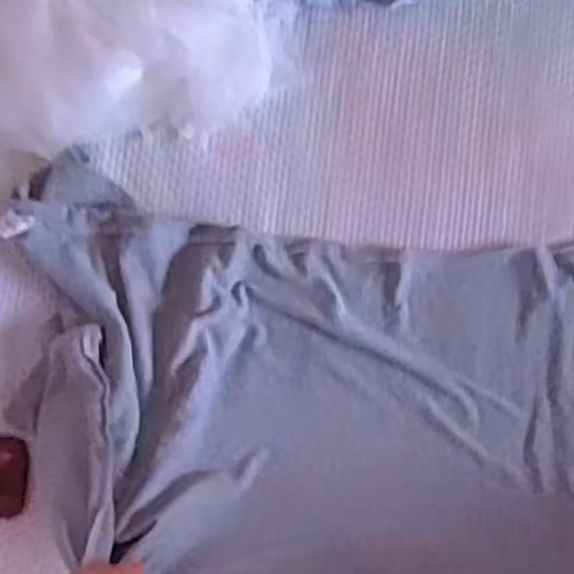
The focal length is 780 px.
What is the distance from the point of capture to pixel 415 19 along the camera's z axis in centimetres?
93.7

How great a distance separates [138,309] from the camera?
85.0 cm

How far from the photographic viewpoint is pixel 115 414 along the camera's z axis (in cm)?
76.4

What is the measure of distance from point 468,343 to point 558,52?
36.1 centimetres

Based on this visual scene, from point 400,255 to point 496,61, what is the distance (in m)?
0.26

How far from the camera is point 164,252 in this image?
2.855ft

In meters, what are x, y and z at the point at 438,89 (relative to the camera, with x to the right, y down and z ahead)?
(0.177, -0.222, 0.921)

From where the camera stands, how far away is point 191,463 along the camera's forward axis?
762 mm

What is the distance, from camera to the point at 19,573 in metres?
0.81

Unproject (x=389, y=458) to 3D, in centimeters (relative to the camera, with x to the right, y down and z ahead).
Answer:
(10.6, 17.9, 79.1)

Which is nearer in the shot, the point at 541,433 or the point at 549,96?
the point at 541,433

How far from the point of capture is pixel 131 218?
858 mm

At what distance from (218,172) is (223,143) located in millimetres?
32

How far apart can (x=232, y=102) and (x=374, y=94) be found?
17.2 cm

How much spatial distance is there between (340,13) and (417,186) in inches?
8.41

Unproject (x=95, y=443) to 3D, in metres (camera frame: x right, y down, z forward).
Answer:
(-0.173, 0.146, 0.733)

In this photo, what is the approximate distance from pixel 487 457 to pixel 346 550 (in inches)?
7.36

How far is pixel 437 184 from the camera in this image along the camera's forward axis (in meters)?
0.89

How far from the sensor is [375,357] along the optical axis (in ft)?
2.75

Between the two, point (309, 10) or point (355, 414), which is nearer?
point (355, 414)
